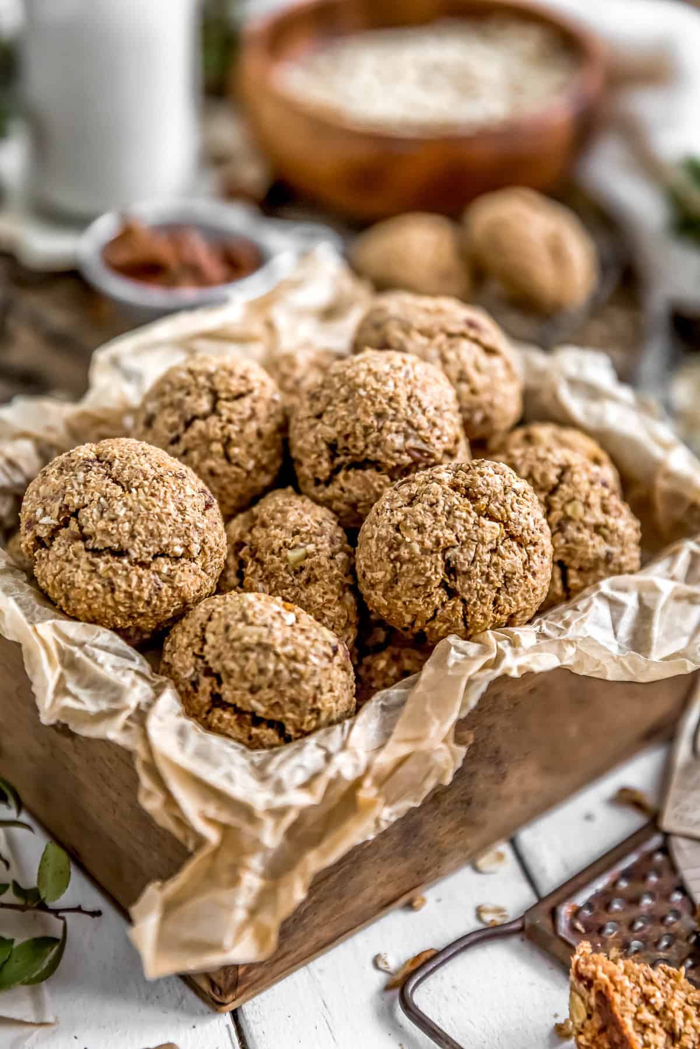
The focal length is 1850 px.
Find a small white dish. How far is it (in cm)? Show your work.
Location: (212, 226)
Edge pixels: (80, 268), (338, 237)
Apparent span = √((338 - 80)² + (268 - 237)²) = 260 px
Actual span ≈ 9.6 cm
Depth = focal length × actual span / apparent span = 1850 × 9.6 / 260 = 68.3 cm
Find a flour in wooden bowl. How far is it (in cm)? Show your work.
Location: (434, 74)
Edge pixels: (282, 85), (575, 64)
Apparent span = √((575 - 282)² + (85 - 64)²) = 294 px
Actual span ≈ 12.3 cm
Depth = focal length × actual span / apparent span = 1850 × 12.3 / 294 = 77.4 cm
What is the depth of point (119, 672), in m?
0.453
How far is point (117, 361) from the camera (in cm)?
55.2
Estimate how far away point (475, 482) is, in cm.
46.5
